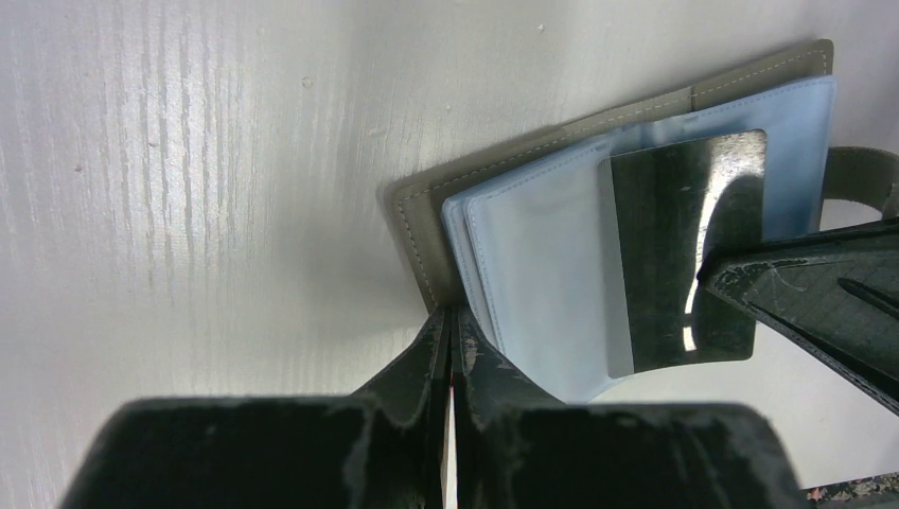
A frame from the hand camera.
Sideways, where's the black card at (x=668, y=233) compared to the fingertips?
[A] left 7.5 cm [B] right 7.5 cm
B
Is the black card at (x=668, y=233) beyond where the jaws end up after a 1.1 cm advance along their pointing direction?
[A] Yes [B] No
A
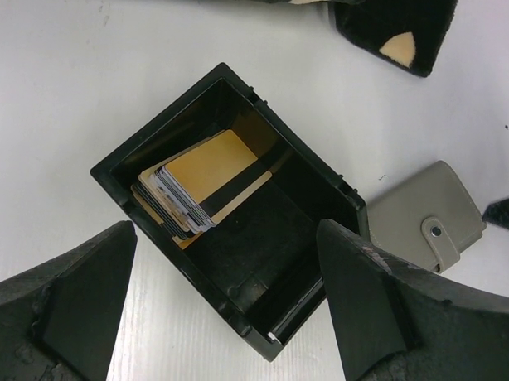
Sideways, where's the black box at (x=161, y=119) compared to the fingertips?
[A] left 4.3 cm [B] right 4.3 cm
A
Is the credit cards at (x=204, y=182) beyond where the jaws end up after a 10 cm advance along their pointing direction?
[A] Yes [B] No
B
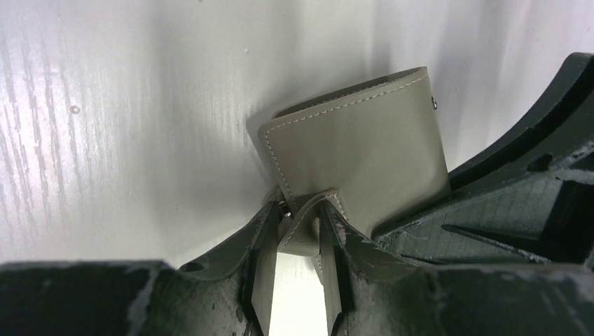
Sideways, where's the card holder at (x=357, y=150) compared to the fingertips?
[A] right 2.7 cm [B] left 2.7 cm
A
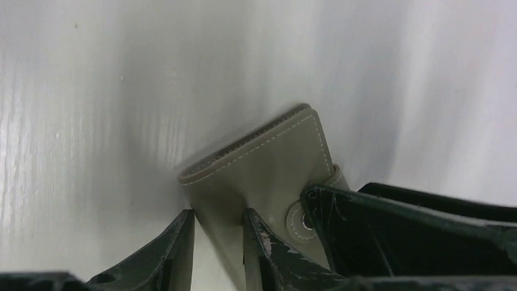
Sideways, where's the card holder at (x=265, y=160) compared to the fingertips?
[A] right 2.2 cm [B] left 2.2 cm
A
